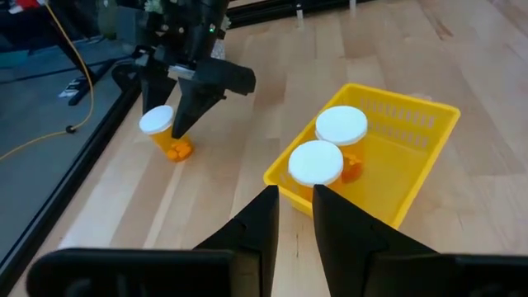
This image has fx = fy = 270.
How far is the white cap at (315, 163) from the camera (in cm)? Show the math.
Real size ≈ 4.1 cm
Edge pixels: (289, 163), (342, 163)
Size in the image = 342 − 289 = 53 px
Distance = focal length × real size ÷ size in the image = 270 × 4.1 ÷ 53 = 20.9 cm
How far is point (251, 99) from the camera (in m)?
0.407
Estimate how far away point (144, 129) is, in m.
0.314
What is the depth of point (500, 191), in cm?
23.2
